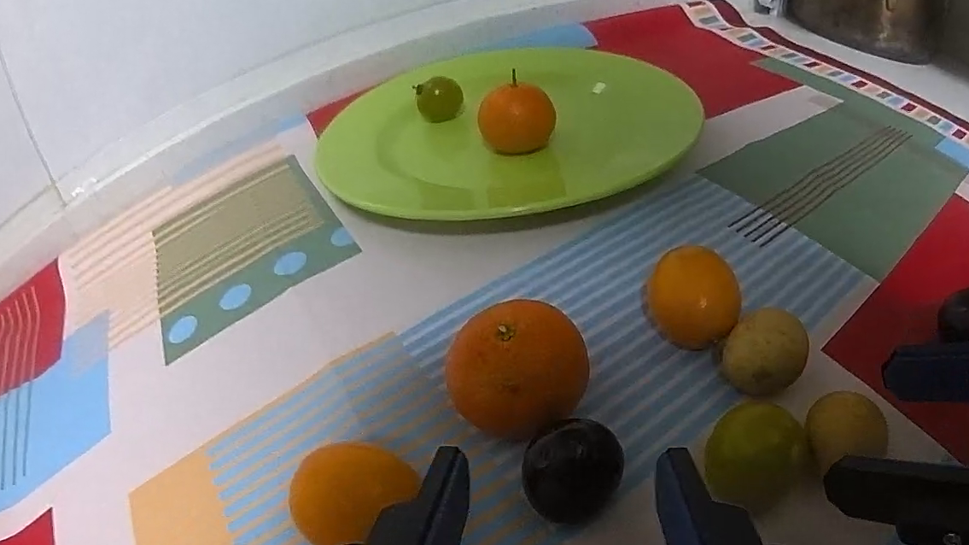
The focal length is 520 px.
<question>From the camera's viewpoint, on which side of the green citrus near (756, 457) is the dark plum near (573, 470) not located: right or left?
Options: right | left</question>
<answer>right</answer>
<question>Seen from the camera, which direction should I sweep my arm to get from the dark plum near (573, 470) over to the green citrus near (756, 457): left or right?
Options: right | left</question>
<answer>right</answer>
